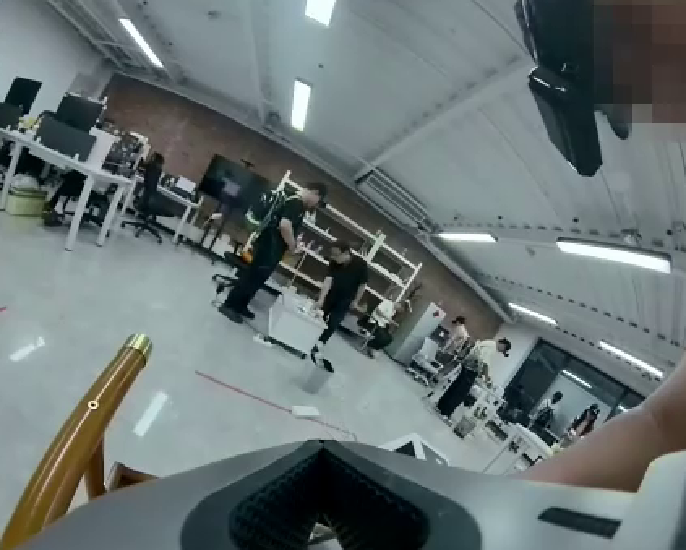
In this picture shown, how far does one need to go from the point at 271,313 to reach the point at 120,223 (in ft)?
9.274

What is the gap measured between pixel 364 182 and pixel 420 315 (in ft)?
9.613

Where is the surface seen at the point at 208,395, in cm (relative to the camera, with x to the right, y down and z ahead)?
(-76.8, 66.6, 115.7)

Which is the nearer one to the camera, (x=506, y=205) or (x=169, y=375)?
(x=169, y=375)

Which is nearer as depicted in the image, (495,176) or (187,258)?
(495,176)

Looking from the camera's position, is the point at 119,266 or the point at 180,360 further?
the point at 119,266

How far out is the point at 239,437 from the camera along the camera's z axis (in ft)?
3.285

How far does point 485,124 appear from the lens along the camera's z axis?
6.903 feet

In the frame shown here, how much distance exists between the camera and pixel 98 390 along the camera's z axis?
0.396ft

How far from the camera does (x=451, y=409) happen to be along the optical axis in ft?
10.886

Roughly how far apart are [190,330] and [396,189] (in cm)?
383.0

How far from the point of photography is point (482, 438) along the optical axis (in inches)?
133.85

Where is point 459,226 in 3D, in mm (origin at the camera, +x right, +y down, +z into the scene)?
(2122, -931, 4384)

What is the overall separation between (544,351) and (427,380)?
292.3 centimetres

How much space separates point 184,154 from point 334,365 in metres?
4.560

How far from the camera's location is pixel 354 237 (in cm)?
497.5

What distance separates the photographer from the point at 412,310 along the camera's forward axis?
5.405 m

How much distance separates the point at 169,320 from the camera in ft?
5.250

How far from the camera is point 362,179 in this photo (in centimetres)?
464.5

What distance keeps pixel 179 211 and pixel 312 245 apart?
8.349 feet

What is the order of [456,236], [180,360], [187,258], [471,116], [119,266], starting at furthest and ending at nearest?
[456,236] → [187,258] → [471,116] → [119,266] → [180,360]

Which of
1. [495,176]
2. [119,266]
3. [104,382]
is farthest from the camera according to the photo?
[495,176]

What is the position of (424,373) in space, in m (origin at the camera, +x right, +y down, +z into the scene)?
(1.862, 2.159, 5.100)
